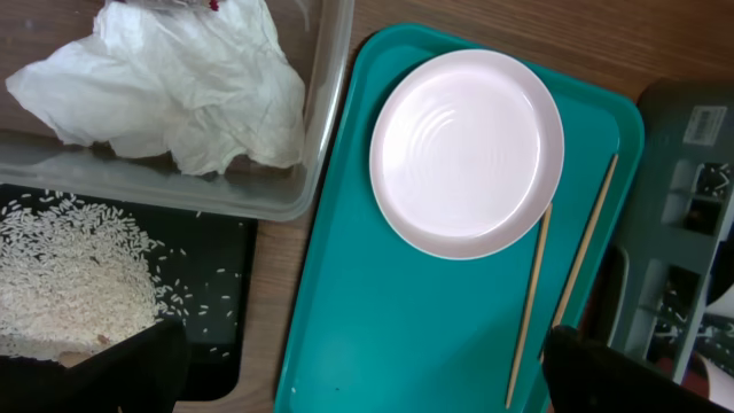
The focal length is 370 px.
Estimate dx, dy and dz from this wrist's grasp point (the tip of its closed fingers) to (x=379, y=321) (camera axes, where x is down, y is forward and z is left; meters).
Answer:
(0.080, 0.277, -0.012)

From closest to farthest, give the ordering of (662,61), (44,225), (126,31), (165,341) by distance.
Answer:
(165,341) < (126,31) < (44,225) < (662,61)

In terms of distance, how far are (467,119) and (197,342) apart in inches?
12.61

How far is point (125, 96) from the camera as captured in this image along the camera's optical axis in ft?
0.90

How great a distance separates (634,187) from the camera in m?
0.38

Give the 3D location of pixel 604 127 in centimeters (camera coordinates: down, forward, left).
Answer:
(-8.1, 37.2, -23.9)

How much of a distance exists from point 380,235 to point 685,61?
35.8 cm

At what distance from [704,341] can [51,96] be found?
586 millimetres

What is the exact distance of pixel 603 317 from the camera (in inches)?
15.92

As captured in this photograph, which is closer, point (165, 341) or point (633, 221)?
point (165, 341)

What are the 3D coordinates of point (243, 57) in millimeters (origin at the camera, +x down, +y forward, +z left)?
(-116, 287, 96)

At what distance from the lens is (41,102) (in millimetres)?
263

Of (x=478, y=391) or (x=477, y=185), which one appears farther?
(x=478, y=391)

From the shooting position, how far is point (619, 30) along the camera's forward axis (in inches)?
14.02

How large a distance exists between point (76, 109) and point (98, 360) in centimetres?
27.7

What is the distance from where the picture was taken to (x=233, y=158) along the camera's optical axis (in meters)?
0.31

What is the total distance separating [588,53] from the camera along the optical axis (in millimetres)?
355

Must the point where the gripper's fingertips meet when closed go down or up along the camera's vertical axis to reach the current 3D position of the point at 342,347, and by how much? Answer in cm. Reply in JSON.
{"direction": "down", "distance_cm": 10.5}

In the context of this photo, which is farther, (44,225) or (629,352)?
(629,352)

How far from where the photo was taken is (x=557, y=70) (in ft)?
1.16

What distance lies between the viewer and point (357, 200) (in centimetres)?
34.2

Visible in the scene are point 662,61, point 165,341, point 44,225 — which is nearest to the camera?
point 165,341

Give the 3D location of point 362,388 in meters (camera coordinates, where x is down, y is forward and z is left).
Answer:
(0.188, 0.386, 0.005)

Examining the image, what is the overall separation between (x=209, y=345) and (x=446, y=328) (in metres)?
0.23

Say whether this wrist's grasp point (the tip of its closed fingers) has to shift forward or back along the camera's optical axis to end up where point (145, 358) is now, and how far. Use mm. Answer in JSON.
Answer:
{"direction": "back", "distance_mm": 18}

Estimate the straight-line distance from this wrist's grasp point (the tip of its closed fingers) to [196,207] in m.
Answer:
0.17

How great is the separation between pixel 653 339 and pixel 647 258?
0.08m
